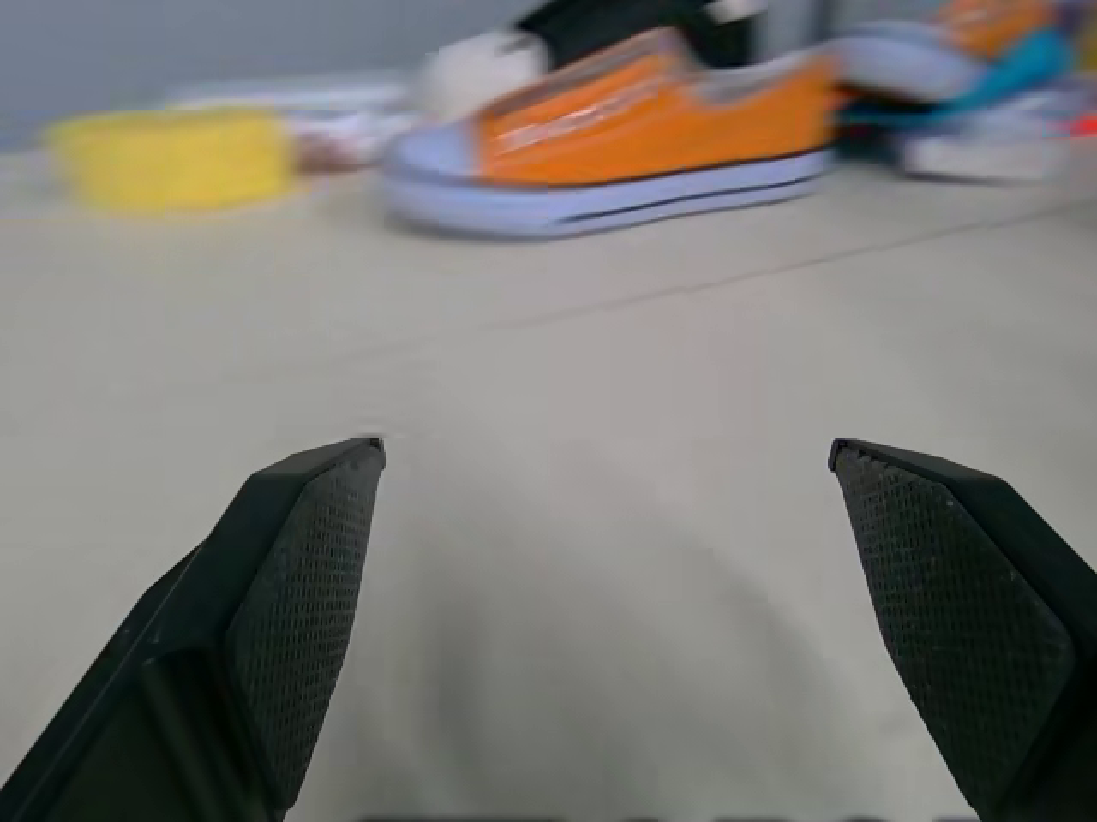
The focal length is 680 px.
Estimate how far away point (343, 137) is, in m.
0.464
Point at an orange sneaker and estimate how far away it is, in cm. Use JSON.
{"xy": [635, 136], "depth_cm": 36.5}
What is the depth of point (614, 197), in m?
0.360
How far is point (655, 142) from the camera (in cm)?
36.8
